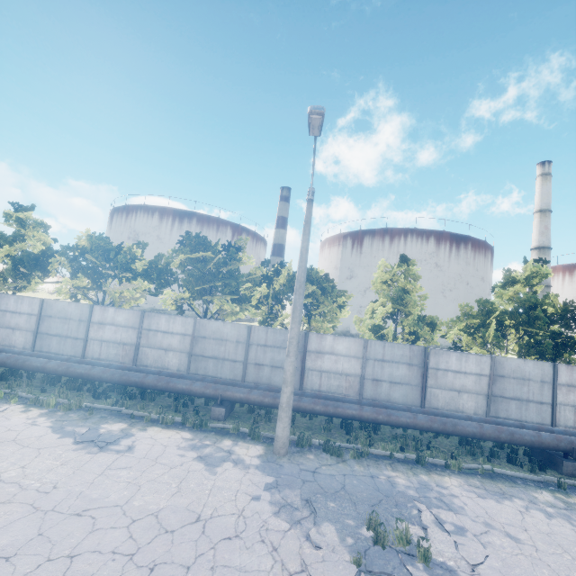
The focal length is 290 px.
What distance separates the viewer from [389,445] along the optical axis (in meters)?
10.3

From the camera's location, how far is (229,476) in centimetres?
775

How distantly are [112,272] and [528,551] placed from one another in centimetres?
2332

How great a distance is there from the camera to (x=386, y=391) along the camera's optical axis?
13.9 meters

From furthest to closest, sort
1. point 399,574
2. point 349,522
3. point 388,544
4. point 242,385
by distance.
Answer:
point 242,385
point 349,522
point 388,544
point 399,574

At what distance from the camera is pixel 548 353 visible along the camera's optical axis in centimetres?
1473

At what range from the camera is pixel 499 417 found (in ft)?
43.9

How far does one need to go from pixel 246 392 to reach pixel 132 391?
239 inches

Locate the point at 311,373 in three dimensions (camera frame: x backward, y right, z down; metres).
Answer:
(-14.23, 1.18, 4.25)

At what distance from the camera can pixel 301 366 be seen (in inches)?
560

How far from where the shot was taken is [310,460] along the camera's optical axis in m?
9.16

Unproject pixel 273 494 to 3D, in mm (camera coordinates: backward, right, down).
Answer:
(-7203, -371, 5166)

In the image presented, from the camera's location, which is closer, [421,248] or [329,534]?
[329,534]

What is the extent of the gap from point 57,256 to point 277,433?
1961cm

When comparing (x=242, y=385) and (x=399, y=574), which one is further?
(x=242, y=385)

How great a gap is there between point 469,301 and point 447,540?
81886 millimetres

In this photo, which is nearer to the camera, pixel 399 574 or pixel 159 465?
pixel 399 574

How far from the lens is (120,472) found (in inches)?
288

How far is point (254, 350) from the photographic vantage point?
569 inches

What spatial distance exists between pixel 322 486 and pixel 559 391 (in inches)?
505

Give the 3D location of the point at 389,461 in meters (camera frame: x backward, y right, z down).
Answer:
(-9.74, 3.42, 5.86)

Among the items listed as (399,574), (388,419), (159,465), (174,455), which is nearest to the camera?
(399,574)

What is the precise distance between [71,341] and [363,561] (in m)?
16.5
